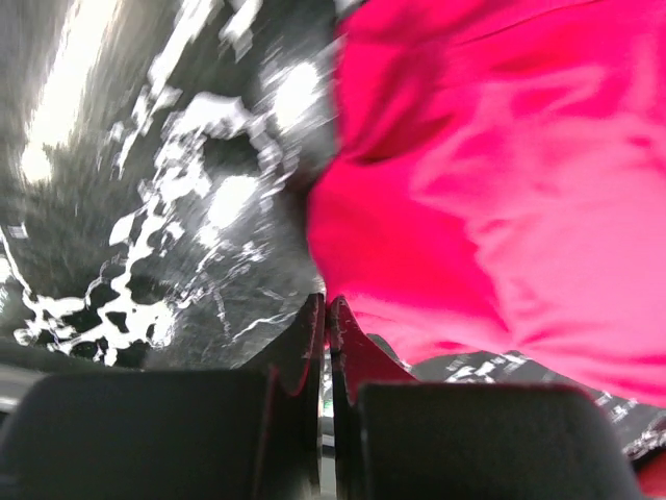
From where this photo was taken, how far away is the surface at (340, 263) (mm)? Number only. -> 191
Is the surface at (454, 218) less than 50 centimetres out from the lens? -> yes
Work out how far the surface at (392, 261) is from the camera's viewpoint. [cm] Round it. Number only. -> 20
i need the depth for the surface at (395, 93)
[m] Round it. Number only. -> 0.18
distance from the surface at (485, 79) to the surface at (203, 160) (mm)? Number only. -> 131
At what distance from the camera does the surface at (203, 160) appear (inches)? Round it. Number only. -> 7
